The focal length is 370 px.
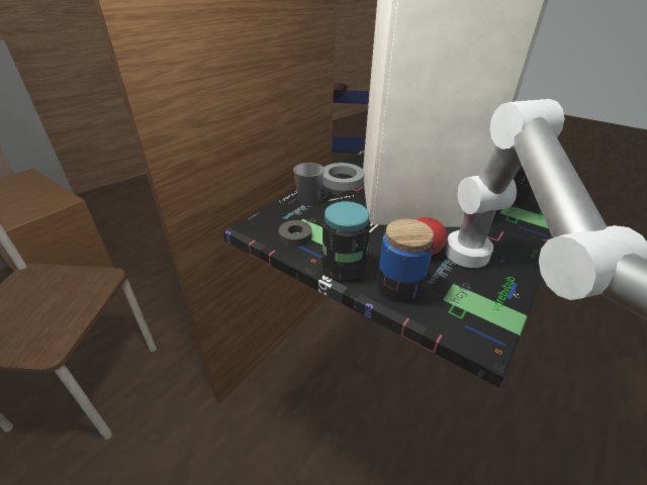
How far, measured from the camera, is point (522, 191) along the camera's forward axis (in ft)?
2.92

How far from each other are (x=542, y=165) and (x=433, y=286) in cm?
28.2

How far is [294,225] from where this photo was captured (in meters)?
0.78

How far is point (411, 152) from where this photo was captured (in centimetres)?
71.4

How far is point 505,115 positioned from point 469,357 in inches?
14.07

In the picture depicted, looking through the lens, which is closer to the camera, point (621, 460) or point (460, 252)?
point (460, 252)

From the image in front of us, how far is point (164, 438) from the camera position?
1339mm

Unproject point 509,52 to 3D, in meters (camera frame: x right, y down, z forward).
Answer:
(0.306, -0.314, 0.604)

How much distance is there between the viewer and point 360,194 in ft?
3.04

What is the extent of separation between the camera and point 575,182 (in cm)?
42.1

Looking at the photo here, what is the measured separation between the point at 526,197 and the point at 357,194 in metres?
0.41

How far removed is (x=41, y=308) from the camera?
1.22 m

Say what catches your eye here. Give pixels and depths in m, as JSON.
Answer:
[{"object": "cup", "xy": [308, 183], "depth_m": 0.831}, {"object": "jar", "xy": [345, 239], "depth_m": 0.610}]

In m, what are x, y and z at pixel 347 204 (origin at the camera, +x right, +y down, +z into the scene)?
(0.042, -0.067, 0.647)

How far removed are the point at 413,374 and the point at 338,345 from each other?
1.152ft

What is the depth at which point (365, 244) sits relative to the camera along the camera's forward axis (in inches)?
25.01

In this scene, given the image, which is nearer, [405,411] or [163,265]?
[405,411]

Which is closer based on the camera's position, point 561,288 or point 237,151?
point 561,288
